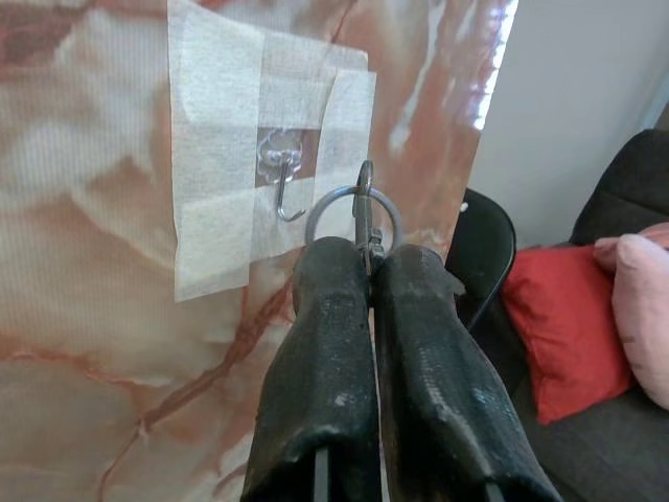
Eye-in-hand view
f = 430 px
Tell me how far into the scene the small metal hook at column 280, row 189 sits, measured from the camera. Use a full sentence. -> In camera coordinates, the small metal hook at column 280, row 189 has a depth of 0.167 m.
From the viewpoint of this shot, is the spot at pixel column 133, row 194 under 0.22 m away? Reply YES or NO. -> YES
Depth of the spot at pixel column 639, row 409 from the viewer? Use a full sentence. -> From the viewpoint of this photo, the spot at pixel column 639, row 409 is 0.842 m away.
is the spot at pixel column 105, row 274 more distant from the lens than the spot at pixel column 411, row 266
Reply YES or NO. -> YES
